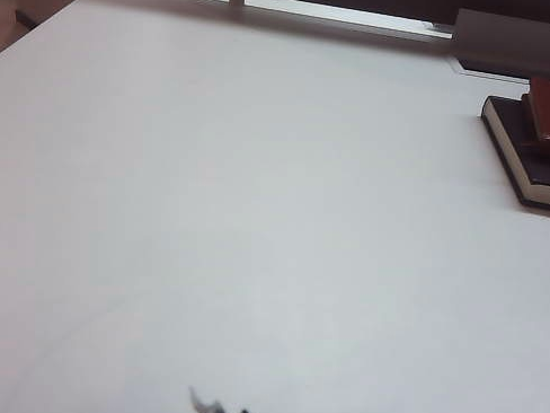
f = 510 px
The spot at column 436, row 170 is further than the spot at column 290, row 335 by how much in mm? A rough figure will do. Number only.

171

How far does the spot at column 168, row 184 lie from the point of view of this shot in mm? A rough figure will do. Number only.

370

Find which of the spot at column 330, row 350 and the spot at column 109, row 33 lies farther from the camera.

spot at column 109, row 33

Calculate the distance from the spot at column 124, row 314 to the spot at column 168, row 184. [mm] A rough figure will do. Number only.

125

